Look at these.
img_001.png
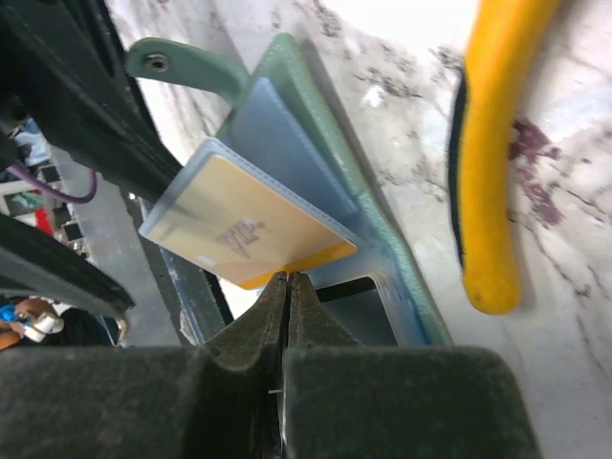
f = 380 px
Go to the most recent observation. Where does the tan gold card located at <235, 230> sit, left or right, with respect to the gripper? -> left
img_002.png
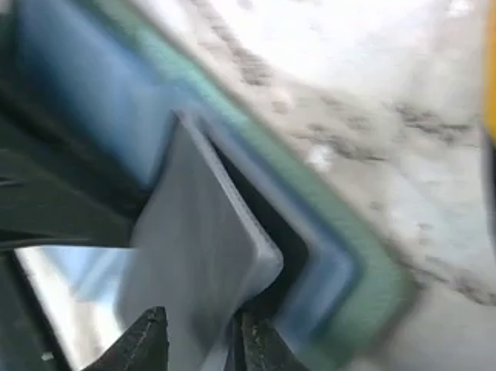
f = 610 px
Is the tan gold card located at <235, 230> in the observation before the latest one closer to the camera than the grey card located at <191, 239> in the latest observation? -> yes
